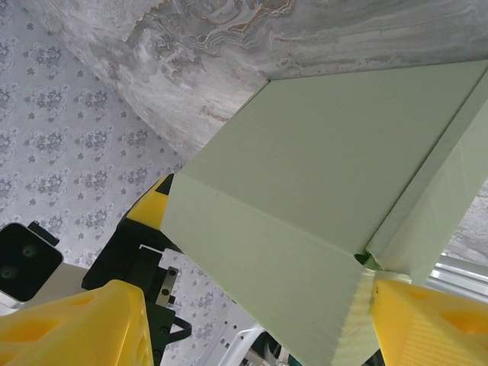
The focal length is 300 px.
Prompt: What's the distance from my viewpoint to the box @ [319, 168]?
Response: approximately 13.3 cm

Prompt: In camera terms, does the TCP go up or down to point at the box @ [319, 168]?
Response: up

Prompt: Should the TCP slide left or right to align with the box @ [319, 168]?
Response: right

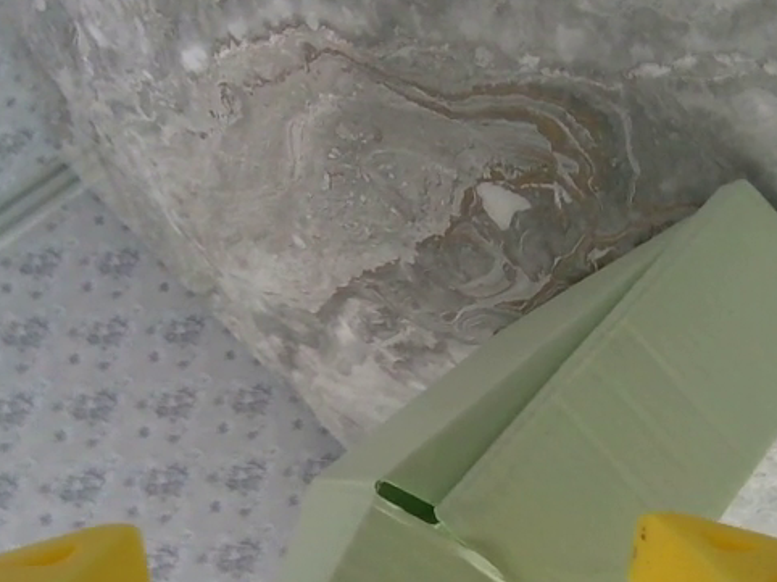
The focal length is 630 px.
Prompt: What's the distance from my viewpoint to the pale green paper box @ [637, 389]?
Response: approximately 12.7 cm

Prompt: Should the TCP slide left or right to align with the pale green paper box @ [637, 389]?
Response: right

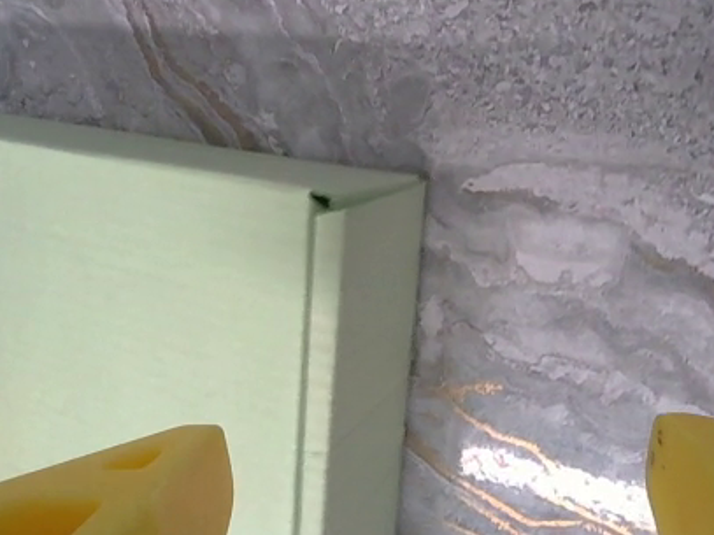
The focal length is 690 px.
Prompt: What's the distance from my viewpoint to the box @ [95, 297]?
Response: approximately 15.3 cm

Prompt: Should the TCP slide left or right to align with the box @ [95, 297]?
Response: left

